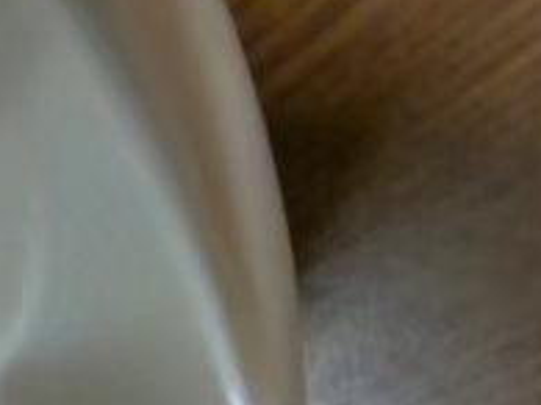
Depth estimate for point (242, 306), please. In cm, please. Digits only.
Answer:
9.4
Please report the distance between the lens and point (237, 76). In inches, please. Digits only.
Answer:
3.4
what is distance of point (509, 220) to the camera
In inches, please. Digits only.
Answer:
3.6
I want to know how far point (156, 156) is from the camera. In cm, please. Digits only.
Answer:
8.7
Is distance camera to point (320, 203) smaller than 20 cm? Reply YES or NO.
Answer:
YES
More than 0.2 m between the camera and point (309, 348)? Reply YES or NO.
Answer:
NO
